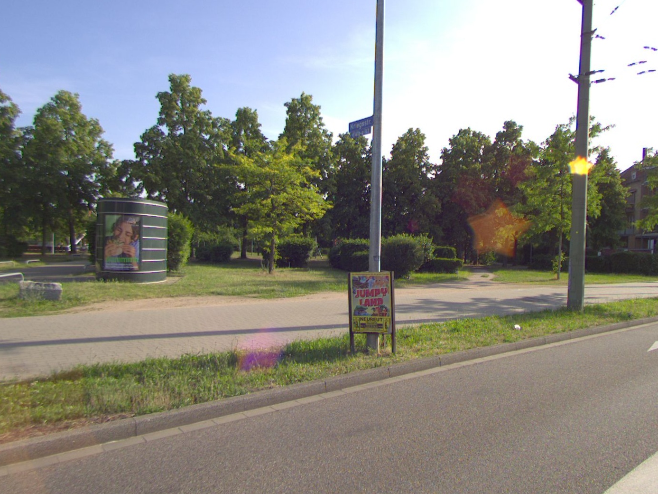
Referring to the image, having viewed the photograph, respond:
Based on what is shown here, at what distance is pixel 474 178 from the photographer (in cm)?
4234

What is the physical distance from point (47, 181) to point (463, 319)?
106ft

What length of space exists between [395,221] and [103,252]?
116 feet

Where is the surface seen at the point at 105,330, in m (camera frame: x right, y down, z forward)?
(-3.51, 1.27, 7.49)

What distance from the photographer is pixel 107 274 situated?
1535 centimetres

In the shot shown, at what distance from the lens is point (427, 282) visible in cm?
2057

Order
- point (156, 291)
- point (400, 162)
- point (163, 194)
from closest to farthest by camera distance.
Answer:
point (156, 291) → point (163, 194) → point (400, 162)

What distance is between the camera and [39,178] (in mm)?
32496

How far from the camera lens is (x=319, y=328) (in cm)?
843

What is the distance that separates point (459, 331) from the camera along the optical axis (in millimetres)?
8427

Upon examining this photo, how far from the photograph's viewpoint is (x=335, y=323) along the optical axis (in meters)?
9.05

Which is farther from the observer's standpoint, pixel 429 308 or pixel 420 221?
pixel 420 221

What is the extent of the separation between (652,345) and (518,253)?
2099 inches

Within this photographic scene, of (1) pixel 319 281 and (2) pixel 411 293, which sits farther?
(1) pixel 319 281

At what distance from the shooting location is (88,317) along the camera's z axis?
28.1 ft

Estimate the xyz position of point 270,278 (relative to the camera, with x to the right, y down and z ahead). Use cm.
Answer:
(-238, 123, 1919)

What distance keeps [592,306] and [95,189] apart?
39.9 meters

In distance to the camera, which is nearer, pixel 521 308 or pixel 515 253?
pixel 521 308

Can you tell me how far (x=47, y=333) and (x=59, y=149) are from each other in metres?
33.8

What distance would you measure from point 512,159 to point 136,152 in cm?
3405

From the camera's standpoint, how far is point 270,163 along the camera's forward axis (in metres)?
22.7

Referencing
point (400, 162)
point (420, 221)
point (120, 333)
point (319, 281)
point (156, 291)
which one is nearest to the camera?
point (120, 333)

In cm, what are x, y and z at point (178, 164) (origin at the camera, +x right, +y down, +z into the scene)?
(-1298, -686, 4131)
